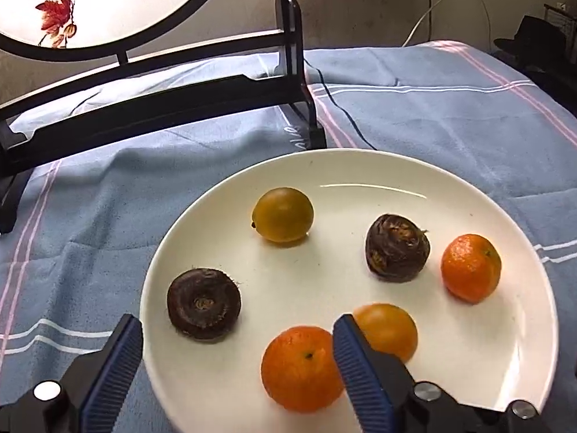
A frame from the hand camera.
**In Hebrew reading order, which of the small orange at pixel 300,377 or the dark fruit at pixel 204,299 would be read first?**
The small orange

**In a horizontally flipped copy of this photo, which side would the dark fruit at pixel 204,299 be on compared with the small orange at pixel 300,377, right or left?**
Right

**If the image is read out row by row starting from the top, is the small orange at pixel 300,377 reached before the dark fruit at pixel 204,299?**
No

